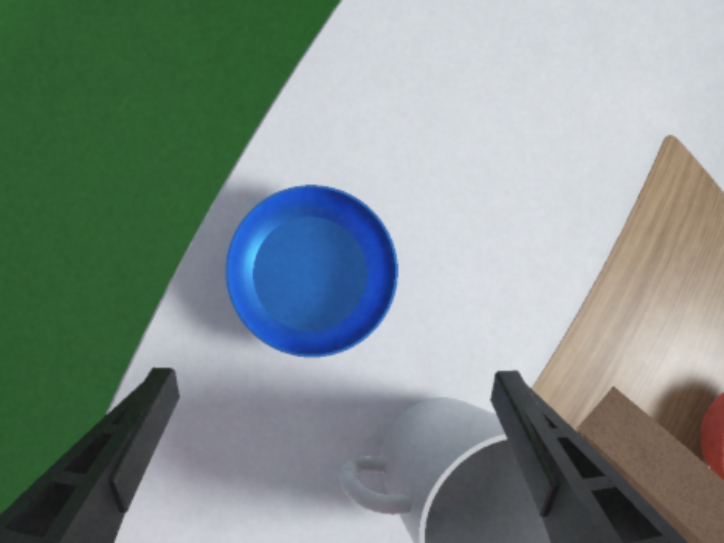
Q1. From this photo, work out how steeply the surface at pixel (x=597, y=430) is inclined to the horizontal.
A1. 42 deg.

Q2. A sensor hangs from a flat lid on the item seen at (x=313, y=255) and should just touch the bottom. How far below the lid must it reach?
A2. 28 mm.

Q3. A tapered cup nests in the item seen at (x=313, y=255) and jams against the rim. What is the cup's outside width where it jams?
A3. 102 mm.

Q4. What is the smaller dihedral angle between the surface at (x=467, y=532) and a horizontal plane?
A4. 88 deg.

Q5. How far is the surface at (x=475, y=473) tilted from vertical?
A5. 90 deg.

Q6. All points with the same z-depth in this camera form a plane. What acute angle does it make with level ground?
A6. 10 deg.

